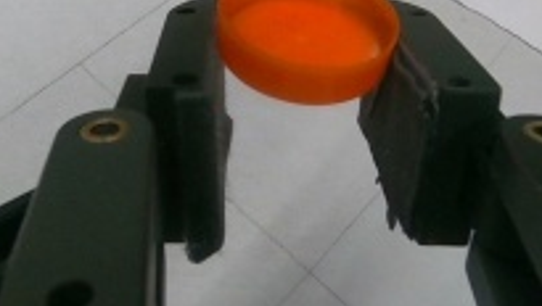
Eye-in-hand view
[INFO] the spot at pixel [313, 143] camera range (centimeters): 16.3
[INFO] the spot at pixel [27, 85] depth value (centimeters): 16.7
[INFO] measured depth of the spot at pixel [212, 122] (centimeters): 8.1
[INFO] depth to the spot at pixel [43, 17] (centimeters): 18.0
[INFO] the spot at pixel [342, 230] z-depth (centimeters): 15.1
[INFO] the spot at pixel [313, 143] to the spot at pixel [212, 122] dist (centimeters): 8.4
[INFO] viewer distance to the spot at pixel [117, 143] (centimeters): 7.5
